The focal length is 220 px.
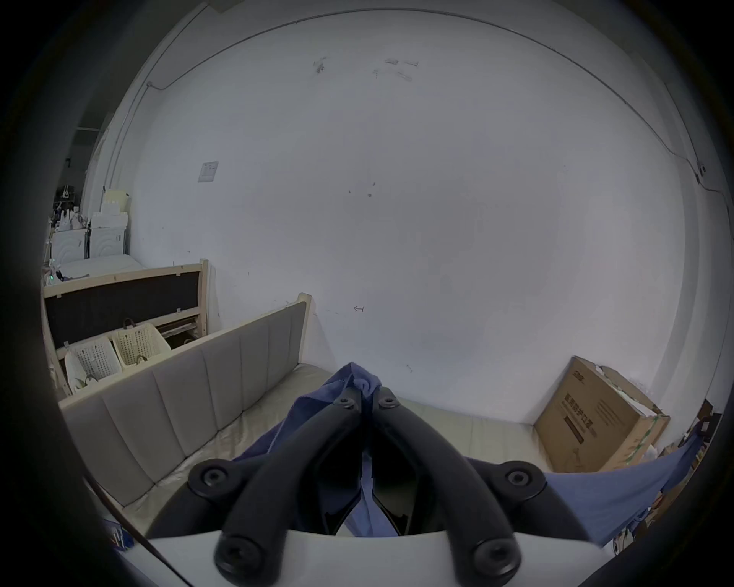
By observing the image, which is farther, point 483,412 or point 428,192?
point 483,412

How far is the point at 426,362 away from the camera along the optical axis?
1.027 m

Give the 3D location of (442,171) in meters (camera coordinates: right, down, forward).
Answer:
(0.340, -0.559, 0.851)

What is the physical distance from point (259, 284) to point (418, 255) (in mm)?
910

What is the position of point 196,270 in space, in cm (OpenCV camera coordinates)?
(-115.9, -16.2, 117.1)

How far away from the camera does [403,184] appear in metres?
0.906

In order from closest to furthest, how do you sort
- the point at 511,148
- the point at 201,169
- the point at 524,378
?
the point at 511,148
the point at 524,378
the point at 201,169

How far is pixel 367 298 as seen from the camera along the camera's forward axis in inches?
41.14

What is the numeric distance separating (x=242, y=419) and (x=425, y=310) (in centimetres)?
91.0

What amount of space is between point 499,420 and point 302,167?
1788mm

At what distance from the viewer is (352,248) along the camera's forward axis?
102.1 cm

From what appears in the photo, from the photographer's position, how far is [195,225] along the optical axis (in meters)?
1.269

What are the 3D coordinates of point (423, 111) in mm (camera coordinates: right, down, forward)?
(279, -915, 805)

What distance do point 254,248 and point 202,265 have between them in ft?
1.547

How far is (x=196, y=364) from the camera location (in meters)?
0.450

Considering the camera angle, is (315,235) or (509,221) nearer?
(509,221)

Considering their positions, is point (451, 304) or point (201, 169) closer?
point (451, 304)

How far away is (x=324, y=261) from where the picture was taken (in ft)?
3.496

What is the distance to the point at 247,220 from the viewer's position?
114.0cm

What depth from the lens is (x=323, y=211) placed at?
1022mm

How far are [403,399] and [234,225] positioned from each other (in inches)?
57.06

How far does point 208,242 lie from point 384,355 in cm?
141.5

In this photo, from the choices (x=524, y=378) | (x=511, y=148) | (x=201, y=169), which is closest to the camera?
(x=511, y=148)
